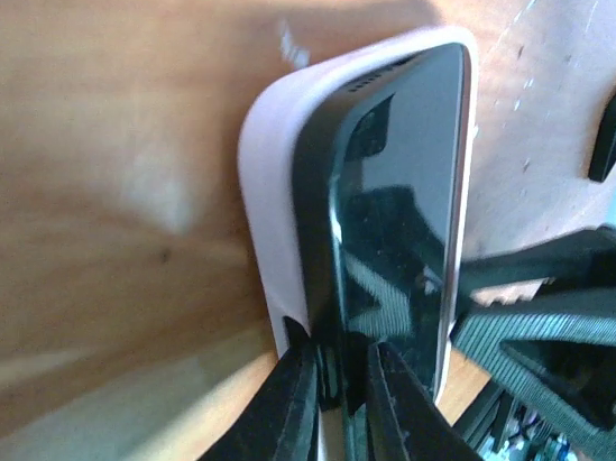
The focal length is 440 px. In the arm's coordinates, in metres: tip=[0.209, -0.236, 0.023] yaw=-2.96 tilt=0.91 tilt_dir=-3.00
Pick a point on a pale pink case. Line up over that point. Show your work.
Pale pink case: at (274, 185)
Where the gripper would land: (341, 369)
Error right in the image ≈ -0.008 m
Error up in the image ≈ 0.044 m
Image right, in the arm's axes = (cos(yaw), sin(yaw)) = (cos(-2.96), sin(-2.96)) = (-0.984, -0.181)
Image up, in the arm's axes = (-sin(yaw), cos(yaw)) = (0.181, -0.984)
Move = error right * image right + error up * image up = -0.008 * (-0.984, -0.181) + 0.044 * (0.181, -0.984) = (0.016, -0.042) m
New position = tip + move = (0.209, -0.236) + (0.016, -0.042) = (0.225, -0.278) m
Distance to move = sqrt(0.016^2 + (-0.042)^2) = 0.045 m
Lined up already (within 0.02 m)? 0.045 >= 0.02, so no
